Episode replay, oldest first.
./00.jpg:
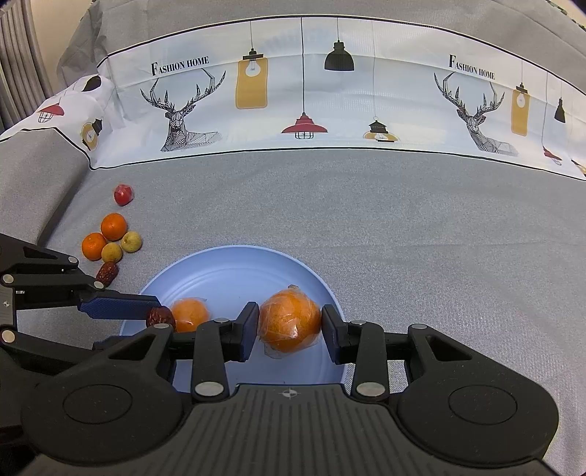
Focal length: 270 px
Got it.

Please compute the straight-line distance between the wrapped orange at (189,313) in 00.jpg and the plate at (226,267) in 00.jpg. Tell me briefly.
approx 69 mm
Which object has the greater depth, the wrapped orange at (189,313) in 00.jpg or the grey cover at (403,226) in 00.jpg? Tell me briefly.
It would be the grey cover.
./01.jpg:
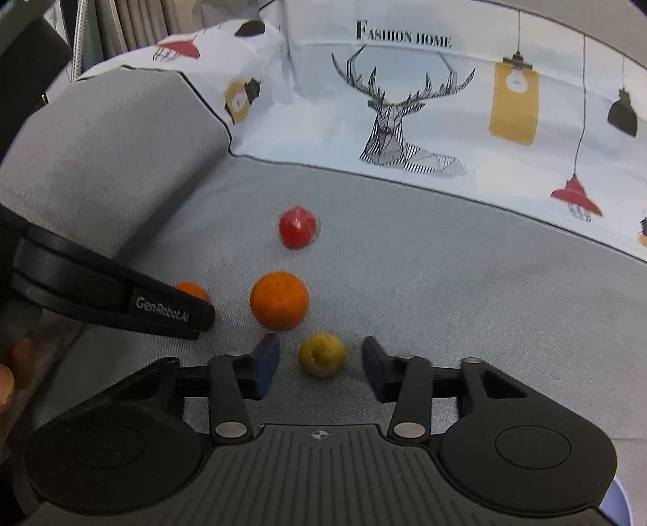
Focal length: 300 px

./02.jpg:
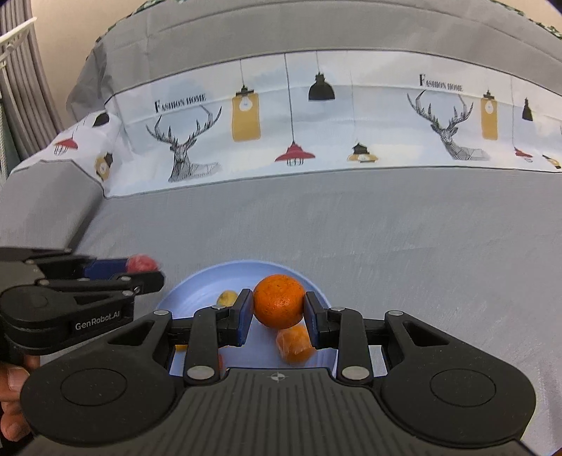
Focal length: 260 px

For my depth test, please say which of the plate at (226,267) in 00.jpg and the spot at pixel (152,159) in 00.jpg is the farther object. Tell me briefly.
The spot at pixel (152,159) in 00.jpg is farther.
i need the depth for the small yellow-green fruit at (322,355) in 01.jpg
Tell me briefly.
168 mm from the camera.
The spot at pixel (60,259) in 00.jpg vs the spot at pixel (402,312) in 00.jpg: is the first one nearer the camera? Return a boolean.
true
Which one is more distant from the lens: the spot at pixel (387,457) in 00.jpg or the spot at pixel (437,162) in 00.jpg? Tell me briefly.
My answer is the spot at pixel (437,162) in 00.jpg.
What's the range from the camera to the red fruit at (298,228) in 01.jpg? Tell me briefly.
I'd estimate 237 mm.
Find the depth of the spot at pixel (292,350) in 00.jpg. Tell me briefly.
Roughly 137 mm.
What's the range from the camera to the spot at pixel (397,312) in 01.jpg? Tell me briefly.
Its depth is about 202 mm.
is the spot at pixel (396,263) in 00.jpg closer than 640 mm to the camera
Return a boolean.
true
